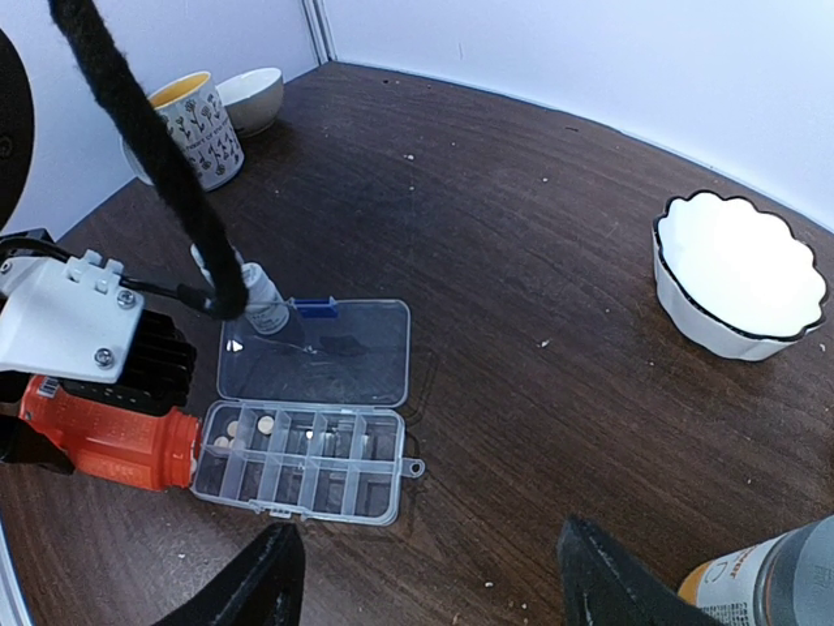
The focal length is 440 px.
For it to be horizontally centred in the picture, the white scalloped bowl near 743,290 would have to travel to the left.
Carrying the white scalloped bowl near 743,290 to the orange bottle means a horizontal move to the left in the frame.
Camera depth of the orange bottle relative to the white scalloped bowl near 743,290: closer.
